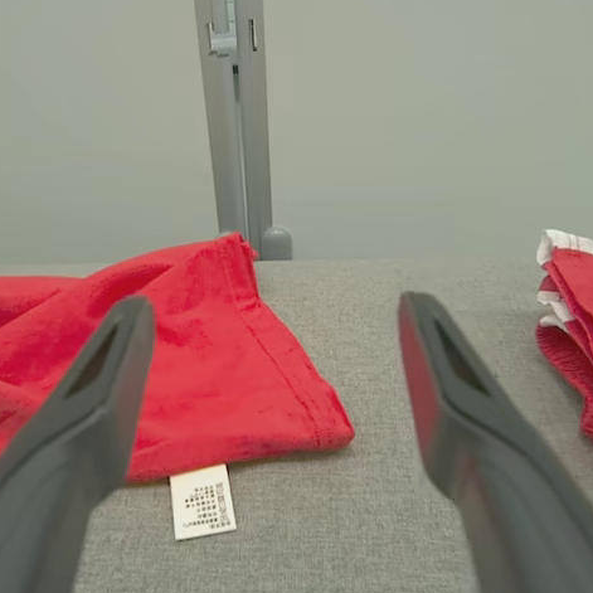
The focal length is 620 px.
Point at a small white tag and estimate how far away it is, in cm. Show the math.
Location: (199, 489)
Edge pixels: (195, 471), (206, 534)
Span in the image = √((206 - 195)² + (534 - 471)²) = 64 px
Real span ≈ 2.9 cm
Distance = focal length · real span / span in the image = 620 · 2.9 / 64 = 28.1 cm
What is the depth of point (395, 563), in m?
0.24
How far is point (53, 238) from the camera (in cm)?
76.0
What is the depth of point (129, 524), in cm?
26.5
